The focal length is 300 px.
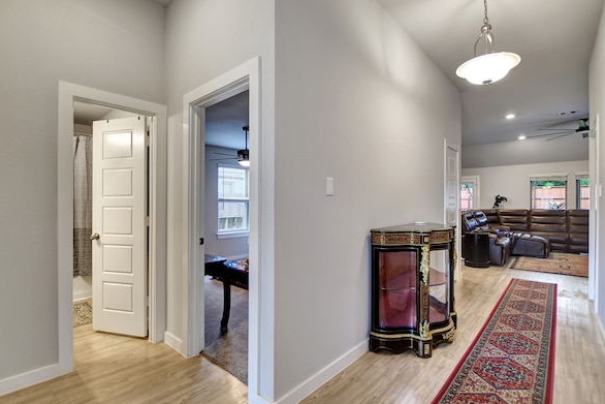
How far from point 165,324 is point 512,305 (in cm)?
386

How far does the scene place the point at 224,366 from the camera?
7.50ft

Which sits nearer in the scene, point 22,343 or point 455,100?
point 22,343

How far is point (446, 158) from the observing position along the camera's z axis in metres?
4.30

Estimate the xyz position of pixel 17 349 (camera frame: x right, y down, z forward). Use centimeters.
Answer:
(-190, 98, 192)

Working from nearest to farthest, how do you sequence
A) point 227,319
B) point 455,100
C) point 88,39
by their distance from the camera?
1. point 88,39
2. point 227,319
3. point 455,100

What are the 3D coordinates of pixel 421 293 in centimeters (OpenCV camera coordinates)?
(95, 74, 244)

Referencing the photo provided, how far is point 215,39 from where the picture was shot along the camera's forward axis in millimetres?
2159

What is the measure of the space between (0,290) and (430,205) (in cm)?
409

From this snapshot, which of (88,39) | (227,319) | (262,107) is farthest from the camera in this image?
(227,319)

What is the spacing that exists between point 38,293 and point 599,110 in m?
5.15

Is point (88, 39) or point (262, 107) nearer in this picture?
point (262, 107)

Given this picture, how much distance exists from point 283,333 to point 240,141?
5.13 meters

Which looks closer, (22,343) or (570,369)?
(22,343)

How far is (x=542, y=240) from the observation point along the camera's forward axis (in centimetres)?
666

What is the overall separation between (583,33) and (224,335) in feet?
16.0

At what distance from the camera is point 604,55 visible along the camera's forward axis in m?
2.78

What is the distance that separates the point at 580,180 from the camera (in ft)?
26.3

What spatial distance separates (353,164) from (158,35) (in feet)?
6.96

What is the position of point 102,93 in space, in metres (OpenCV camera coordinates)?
(-1.58, -0.86, 2.29)

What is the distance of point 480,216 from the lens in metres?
6.84

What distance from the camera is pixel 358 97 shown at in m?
2.46

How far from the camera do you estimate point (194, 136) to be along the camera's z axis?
2407mm
